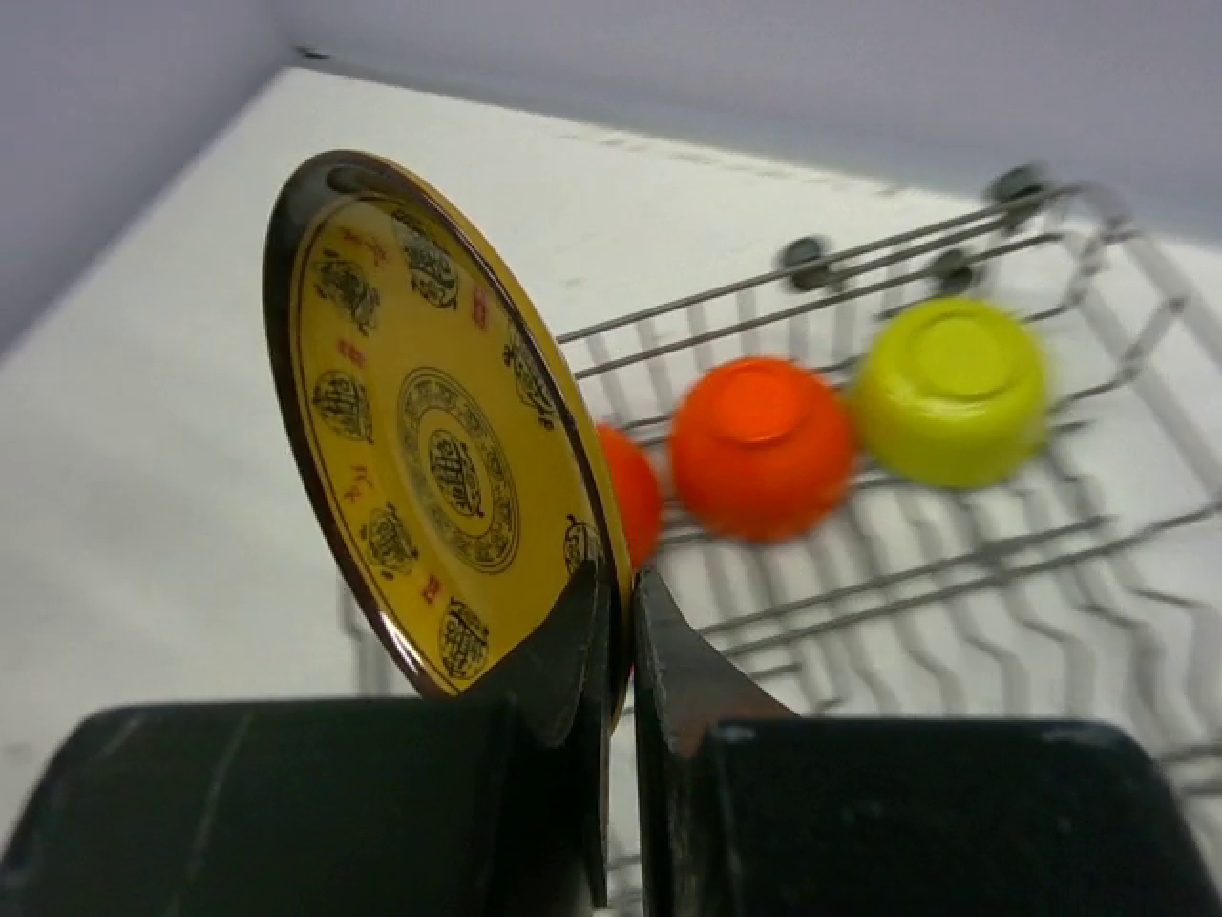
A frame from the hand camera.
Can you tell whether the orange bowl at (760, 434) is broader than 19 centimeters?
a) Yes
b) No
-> b
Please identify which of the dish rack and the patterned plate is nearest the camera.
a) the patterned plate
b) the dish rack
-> a
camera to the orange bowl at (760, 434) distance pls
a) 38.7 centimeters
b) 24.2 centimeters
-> a
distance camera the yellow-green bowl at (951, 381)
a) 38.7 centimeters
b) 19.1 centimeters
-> a
